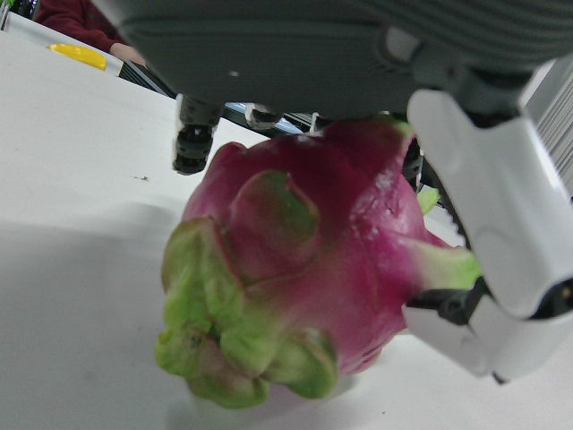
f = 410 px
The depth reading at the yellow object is 66 centimetres.
